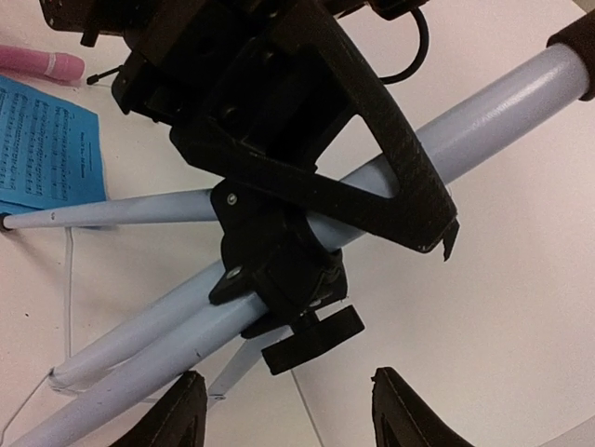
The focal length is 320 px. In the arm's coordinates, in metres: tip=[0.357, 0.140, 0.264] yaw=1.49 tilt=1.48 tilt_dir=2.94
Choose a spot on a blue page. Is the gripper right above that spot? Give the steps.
Blue page: at (50, 154)
Spot straight below the gripper: (46, 431)
Gap right in the picture ≈ -0.169 m
Gap up in the picture ≈ 0.282 m
Picture right, in the arm's axes = (cos(yaw), sin(yaw)) = (cos(1.49), sin(1.49)) = (0.081, 0.997)
Picture up, in the arm's axes = (-sin(yaw), cos(yaw)) = (-0.997, 0.081)
Move = gap right × picture right + gap up × picture up = -0.169 × (0.081, 0.997) + 0.282 × (-0.997, 0.081) = (-0.295, -0.146) m
Target = tip + move = (0.357, 0.140) + (-0.295, -0.146) = (0.062, -0.006) m
Distance to move = √((-0.295)² + (-0.146)²) = 0.329 m
Lined up (within 0.02 m)? 0.329 ≥ 0.02, so no
